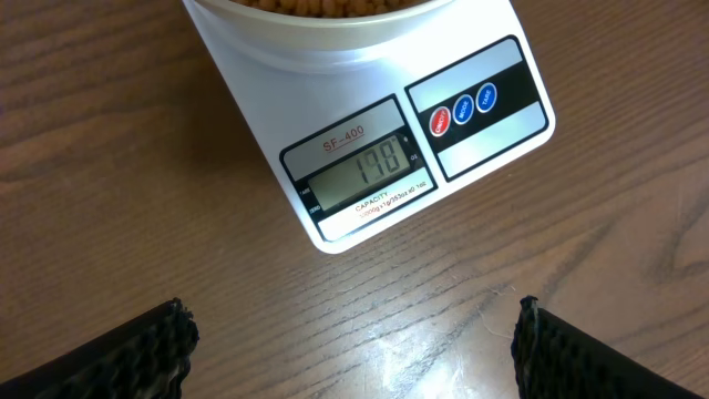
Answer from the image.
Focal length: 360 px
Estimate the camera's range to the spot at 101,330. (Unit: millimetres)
192
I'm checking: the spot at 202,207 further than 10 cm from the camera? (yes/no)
Yes
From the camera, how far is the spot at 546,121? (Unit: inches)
8.0
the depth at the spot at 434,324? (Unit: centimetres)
21.3
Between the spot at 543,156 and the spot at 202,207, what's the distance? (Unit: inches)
8.0
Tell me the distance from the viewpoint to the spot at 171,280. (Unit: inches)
7.7
